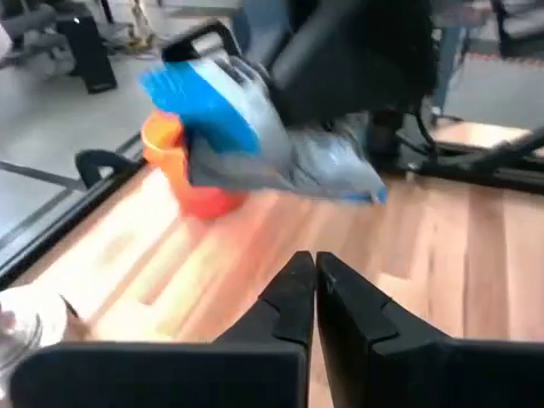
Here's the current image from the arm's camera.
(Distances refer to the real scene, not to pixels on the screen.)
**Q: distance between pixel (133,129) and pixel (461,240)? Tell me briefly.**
distance from pixel (133,129) to pixel (461,240) is roughly 264.8 centimetres

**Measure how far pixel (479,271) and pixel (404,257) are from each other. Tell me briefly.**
As the crow flies, pixel (479,271) to pixel (404,257) is 8.3 centimetres.

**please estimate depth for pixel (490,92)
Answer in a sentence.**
The estimated depth of pixel (490,92) from the camera is 248.6 centimetres.

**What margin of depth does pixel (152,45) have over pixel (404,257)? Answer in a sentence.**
How much farther pixel (152,45) is than pixel (404,257) from the camera: 352.5 centimetres.

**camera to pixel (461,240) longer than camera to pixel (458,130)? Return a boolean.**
False

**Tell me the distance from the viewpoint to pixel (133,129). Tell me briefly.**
Along the camera's viewing axis, pixel (133,129) is 271.4 centimetres out.

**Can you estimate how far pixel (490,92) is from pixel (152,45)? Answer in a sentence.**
The segment joining pixel (152,45) and pixel (490,92) has a length of 327.0 centimetres.

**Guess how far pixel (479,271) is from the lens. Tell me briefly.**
The photo places pixel (479,271) at a depth of 41.0 centimetres.

